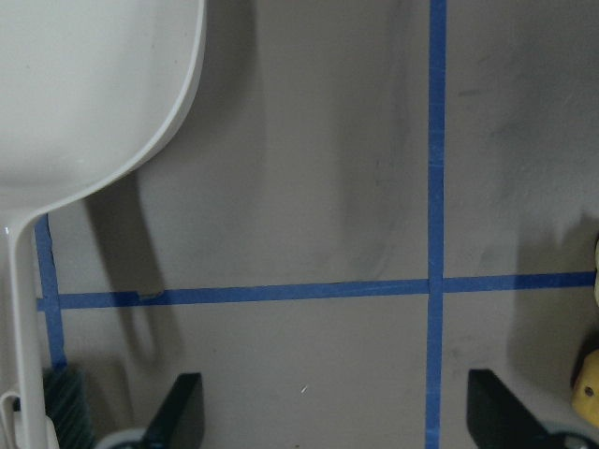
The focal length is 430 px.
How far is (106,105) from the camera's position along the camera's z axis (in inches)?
9.90

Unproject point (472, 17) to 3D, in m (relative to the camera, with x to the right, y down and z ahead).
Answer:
(0.100, -0.122, 0.253)

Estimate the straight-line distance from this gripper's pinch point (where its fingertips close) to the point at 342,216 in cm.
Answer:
12.7

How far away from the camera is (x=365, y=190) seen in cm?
26.8

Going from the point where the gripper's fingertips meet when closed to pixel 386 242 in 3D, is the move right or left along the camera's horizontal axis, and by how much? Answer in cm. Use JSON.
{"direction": "right", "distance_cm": 4.2}

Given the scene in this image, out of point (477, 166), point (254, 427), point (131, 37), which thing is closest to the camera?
point (131, 37)

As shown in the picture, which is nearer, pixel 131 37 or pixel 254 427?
pixel 131 37

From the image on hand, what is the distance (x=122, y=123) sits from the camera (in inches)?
9.91

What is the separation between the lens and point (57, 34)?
0.806 feet

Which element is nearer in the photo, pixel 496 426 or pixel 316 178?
pixel 496 426

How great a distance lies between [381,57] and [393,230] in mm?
104

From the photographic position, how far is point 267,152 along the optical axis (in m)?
0.263

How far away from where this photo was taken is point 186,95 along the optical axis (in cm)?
22.6

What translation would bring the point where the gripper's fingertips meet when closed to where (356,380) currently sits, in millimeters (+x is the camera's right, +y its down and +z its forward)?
(25, 45, 127)

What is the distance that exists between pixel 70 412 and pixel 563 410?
32.2cm

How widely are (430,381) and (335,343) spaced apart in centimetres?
7.0

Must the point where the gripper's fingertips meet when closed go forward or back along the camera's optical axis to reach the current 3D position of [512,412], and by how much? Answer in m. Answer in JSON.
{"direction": "back", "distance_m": 0.043}

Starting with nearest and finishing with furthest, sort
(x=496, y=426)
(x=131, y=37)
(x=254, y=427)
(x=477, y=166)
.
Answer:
1. (x=496, y=426)
2. (x=131, y=37)
3. (x=477, y=166)
4. (x=254, y=427)

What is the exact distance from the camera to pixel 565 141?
266 millimetres

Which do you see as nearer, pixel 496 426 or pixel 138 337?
pixel 496 426

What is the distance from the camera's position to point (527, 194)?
0.889 ft

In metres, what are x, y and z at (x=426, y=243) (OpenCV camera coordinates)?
(0.079, 0.011, 0.274)

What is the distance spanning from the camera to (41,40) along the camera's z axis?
246 mm

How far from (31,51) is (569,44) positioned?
31.4 cm

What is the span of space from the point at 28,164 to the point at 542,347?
0.343 metres

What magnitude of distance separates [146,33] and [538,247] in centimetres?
27.1

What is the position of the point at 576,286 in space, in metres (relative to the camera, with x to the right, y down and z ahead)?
(0.179, 0.040, 0.281)
